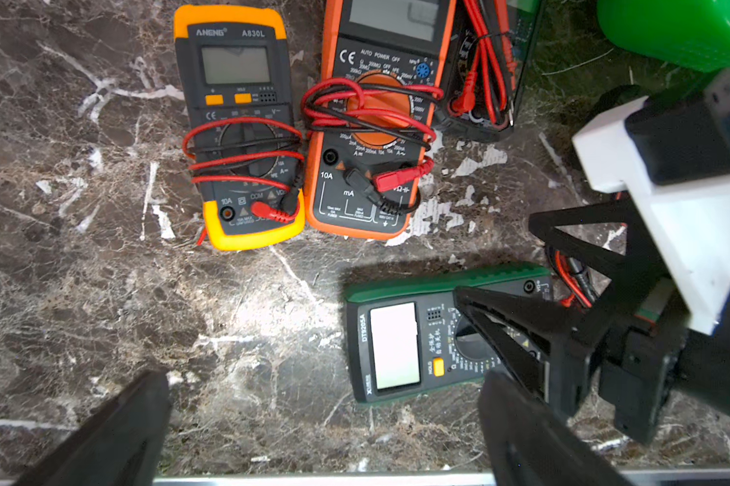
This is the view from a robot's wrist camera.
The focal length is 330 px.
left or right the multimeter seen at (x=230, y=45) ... Left
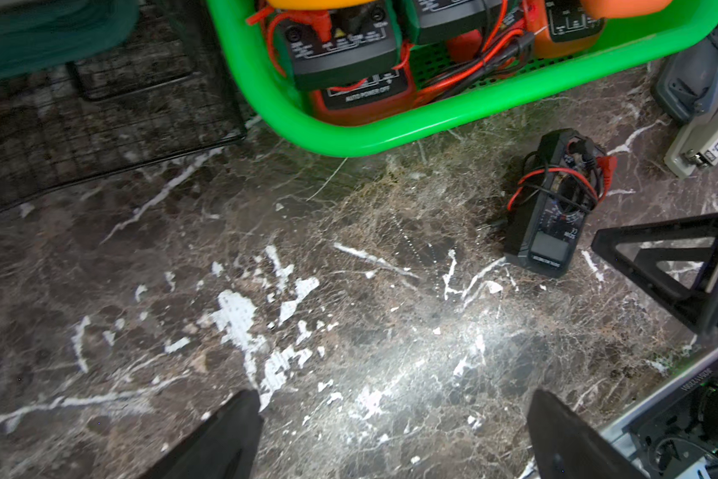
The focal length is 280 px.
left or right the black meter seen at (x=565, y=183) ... Right
